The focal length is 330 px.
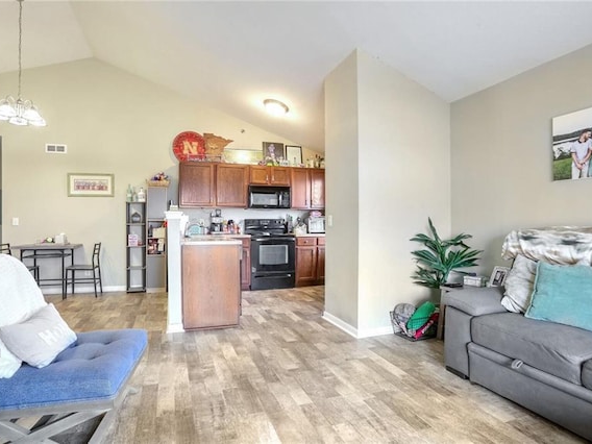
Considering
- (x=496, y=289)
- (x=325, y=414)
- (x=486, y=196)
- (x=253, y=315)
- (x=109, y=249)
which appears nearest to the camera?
(x=325, y=414)

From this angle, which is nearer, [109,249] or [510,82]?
[510,82]

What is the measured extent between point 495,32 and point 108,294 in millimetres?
5832

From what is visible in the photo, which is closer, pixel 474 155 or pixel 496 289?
pixel 496 289

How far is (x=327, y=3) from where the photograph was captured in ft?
9.19

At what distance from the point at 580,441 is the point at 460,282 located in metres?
1.90

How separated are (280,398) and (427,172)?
273 cm

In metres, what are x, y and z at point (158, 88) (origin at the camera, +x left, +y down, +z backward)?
(2.37, -2.31, -5.67)

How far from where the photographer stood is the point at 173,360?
2.74 meters

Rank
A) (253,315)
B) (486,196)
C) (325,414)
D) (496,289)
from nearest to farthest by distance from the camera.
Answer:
(325,414), (496,289), (486,196), (253,315)

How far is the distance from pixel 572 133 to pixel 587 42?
660 millimetres

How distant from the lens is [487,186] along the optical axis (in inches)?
134

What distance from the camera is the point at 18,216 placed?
5099mm

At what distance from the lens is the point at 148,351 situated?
9.54 ft

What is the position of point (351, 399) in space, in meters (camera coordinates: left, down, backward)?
(-0.36, 1.14, -2.15)

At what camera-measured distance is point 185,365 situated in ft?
8.68

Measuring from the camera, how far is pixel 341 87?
3.63 metres

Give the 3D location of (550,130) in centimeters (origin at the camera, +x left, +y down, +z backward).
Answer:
(-209, -75, -282)

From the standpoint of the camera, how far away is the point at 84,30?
15.0ft

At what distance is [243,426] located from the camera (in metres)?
1.86

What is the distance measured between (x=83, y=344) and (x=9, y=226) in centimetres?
456

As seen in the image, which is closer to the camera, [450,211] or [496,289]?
[496,289]

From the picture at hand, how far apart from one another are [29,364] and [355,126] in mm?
3074
